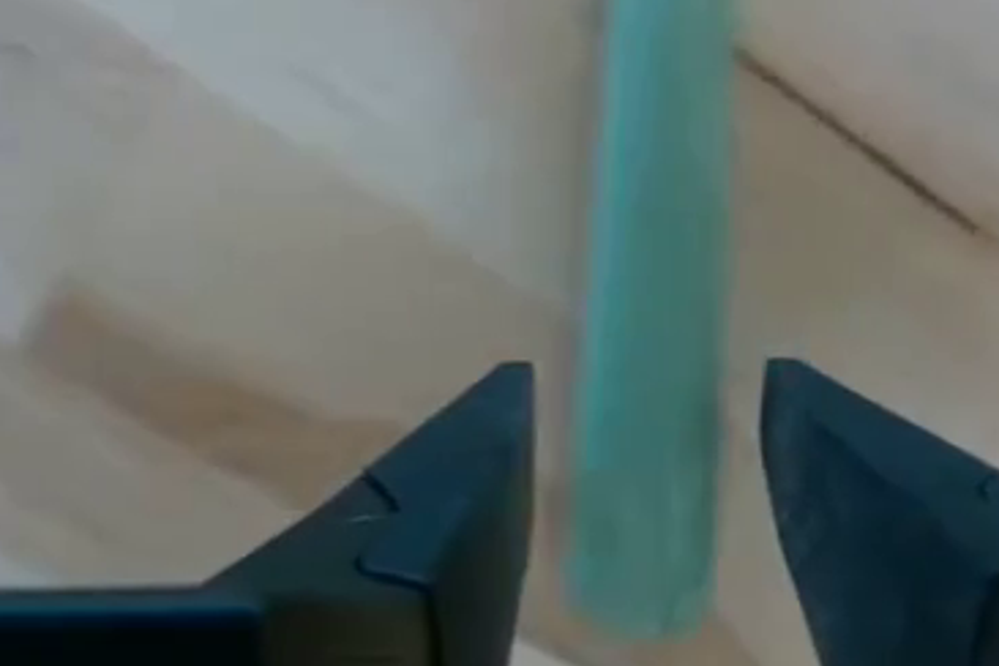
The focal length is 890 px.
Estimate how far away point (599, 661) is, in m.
0.14
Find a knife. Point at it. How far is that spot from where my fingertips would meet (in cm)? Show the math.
Where the fingertips would meet: pixel (671, 414), depth ≈ 10.9 cm
Knife: pixel (653, 238), depth ≈ 11.3 cm
Forward = object depth - fingertip depth = 11.3 - 10.9 = 0.4 cm
Right of the fingertips ≈ -0.2 cm
Down from the fingertips ≈ -2.1 cm
Distance = sqrt(forward^2 + right^2 + down^2) = sqrt(0.4^2 + (-0.2)^2 + (-2.1)^2) = 2.1 cm
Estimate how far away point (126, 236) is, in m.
0.12
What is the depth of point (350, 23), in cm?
11.7
